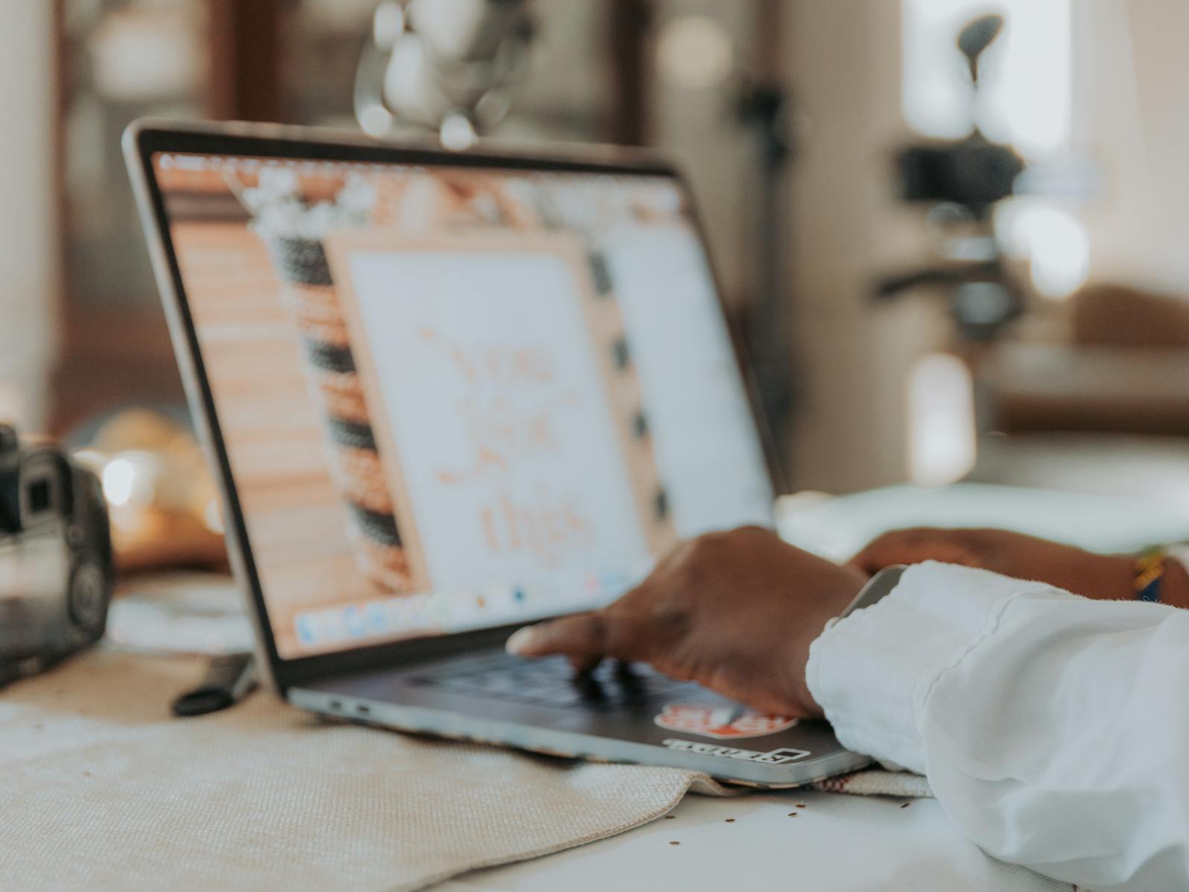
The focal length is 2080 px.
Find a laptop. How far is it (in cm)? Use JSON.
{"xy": [463, 425], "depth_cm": 92.7}
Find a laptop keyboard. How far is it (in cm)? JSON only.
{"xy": [553, 681], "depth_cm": 83.5}
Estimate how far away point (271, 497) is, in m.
0.85
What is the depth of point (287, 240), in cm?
89.9
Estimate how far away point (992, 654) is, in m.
0.68
